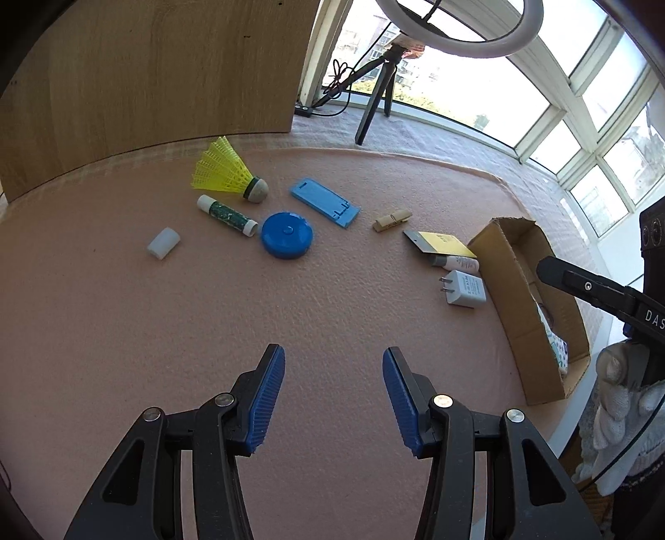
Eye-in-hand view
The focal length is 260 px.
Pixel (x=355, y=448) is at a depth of 0.18 m.
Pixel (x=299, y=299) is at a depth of 0.22 m.
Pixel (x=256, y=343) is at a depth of 0.19 m.
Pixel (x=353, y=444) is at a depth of 0.18 m.
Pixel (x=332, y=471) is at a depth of 0.16 m.
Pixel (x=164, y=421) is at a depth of 0.06 m.
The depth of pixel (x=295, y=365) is 0.20 m.
